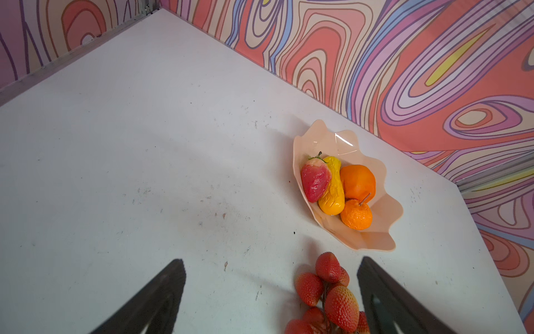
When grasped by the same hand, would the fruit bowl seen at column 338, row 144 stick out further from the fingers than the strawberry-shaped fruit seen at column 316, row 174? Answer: yes
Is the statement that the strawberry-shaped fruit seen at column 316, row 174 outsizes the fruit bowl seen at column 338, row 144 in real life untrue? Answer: yes
